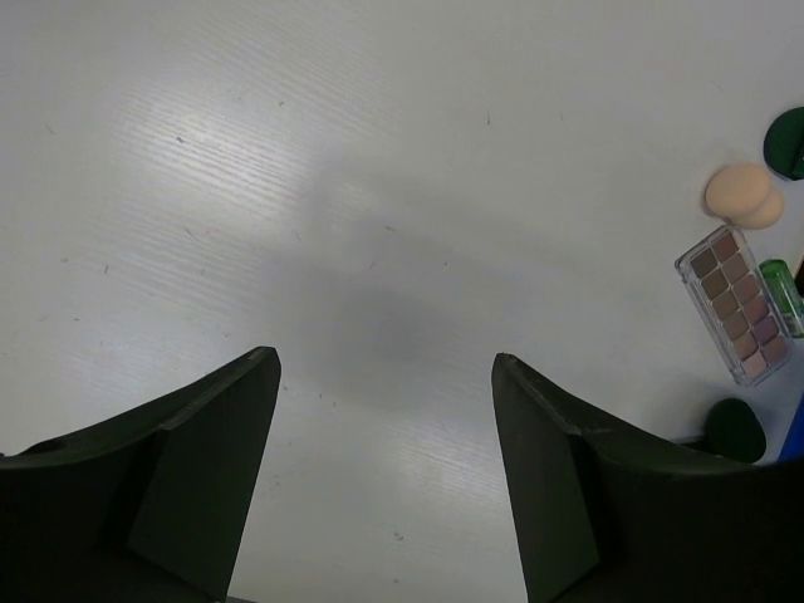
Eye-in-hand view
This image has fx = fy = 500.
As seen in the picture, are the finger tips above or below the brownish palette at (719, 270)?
below

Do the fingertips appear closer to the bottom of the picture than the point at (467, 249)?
yes

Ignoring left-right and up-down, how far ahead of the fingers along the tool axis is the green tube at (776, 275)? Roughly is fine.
around 18cm

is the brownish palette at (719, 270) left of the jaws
no

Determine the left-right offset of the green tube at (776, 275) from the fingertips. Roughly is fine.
29cm right

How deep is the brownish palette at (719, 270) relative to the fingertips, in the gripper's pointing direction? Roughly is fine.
around 18cm

